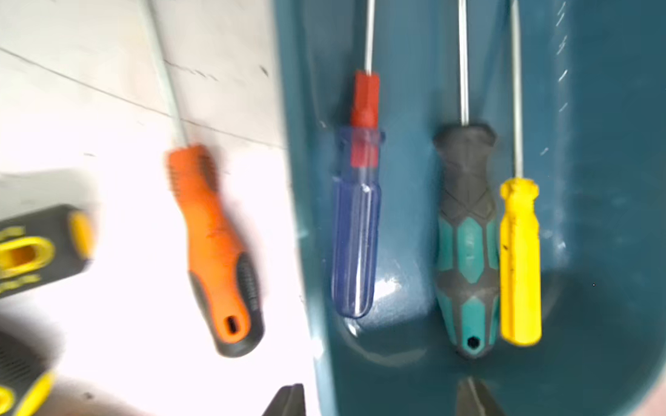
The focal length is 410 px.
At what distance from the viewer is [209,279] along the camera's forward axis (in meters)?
0.172

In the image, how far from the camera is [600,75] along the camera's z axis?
18.7cm

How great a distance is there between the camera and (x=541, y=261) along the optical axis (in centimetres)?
21.3

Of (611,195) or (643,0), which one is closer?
(643,0)

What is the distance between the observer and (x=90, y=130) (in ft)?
0.556

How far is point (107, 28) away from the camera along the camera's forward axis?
0.162m

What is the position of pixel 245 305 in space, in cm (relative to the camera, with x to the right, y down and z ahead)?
(-3.5, 3.7, 17.8)

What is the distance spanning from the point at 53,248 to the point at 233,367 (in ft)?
0.286

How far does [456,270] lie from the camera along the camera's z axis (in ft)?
0.625

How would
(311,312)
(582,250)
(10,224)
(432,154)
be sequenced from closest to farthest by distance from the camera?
(311,312)
(10,224)
(432,154)
(582,250)

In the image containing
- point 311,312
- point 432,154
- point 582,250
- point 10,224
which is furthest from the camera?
point 582,250

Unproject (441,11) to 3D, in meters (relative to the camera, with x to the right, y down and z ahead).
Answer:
(0.049, -0.083, 0.174)

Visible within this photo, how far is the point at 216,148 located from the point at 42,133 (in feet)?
0.201

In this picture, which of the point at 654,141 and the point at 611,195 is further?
the point at 611,195

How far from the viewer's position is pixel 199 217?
0.171 metres

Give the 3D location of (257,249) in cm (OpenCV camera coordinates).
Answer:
(-3.2, 1.6, 19.0)

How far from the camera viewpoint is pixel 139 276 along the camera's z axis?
0.185 meters

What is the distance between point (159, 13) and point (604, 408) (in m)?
0.247

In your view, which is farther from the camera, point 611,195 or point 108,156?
point 611,195

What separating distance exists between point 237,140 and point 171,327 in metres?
0.082

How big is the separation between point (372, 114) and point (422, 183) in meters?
0.041

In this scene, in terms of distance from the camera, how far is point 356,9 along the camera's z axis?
0.169 meters
